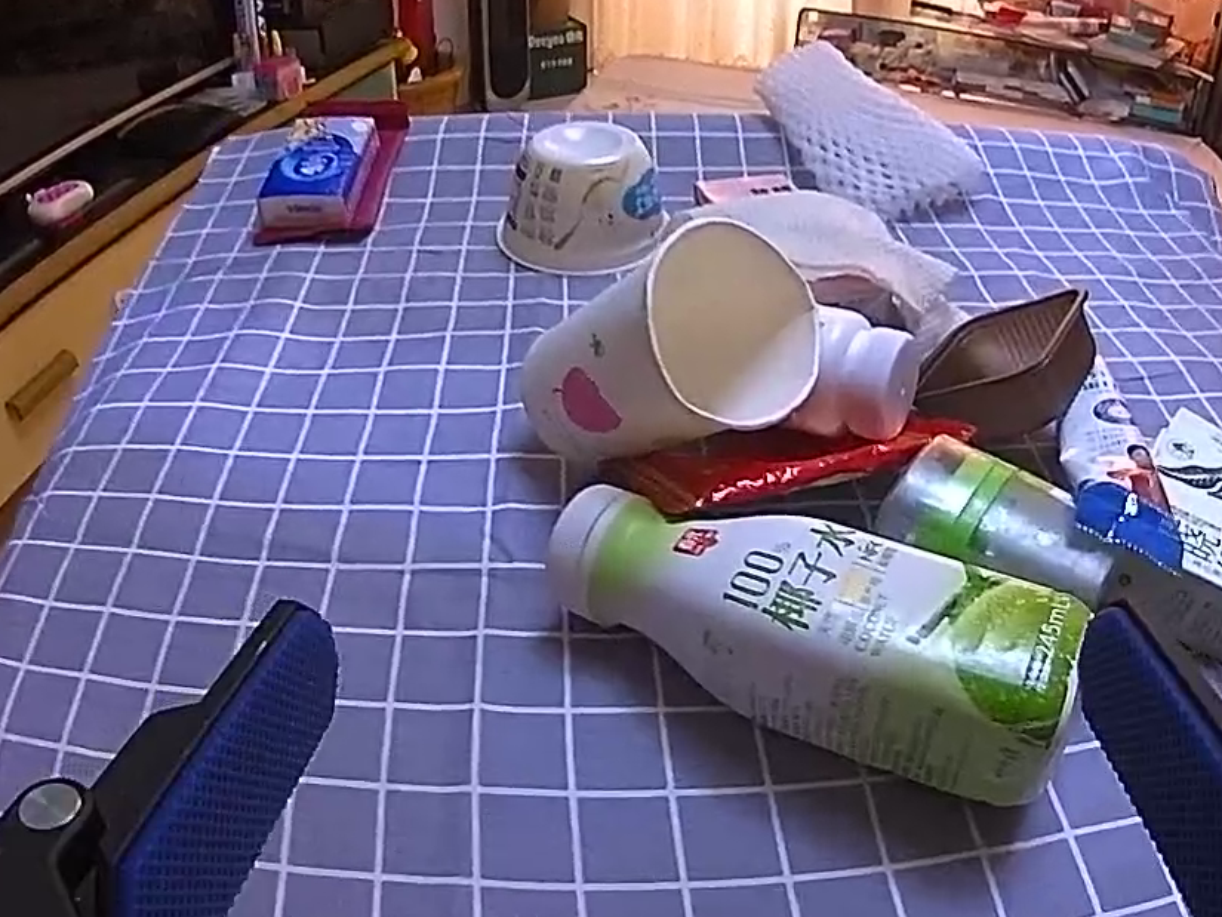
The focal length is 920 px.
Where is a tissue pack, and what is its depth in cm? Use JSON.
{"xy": [317, 178], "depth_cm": 46.2}
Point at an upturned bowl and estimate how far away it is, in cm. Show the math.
Position in the image: (582, 202)
Opposite edges: (510, 197), (659, 197)
Size in pixels = 659 - 510 = 149 px
Real size ≈ 7.5 cm
Depth = focal length * real size / size in pixels = 920 * 7.5 / 149 = 46.3 cm
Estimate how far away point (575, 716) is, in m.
0.244
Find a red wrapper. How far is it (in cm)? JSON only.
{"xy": [776, 467], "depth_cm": 27.8}
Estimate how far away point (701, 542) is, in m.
0.246
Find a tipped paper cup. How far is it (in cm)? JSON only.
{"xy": [688, 350], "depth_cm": 27.1}
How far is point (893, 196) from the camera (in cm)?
50.0
